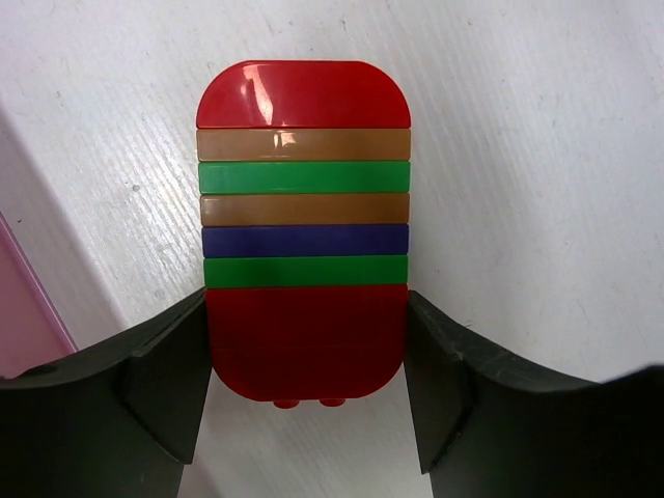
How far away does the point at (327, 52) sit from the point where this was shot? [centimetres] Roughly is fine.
Somewhere near 15 centimeters.
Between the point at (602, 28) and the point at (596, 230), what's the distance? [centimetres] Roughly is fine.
It comes to 8 centimeters.
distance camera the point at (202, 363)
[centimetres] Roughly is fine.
Maybe 13 centimeters.
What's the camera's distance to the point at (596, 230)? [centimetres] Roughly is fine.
16 centimeters or so.
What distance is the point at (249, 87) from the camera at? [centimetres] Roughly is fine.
About 12 centimeters from the camera.
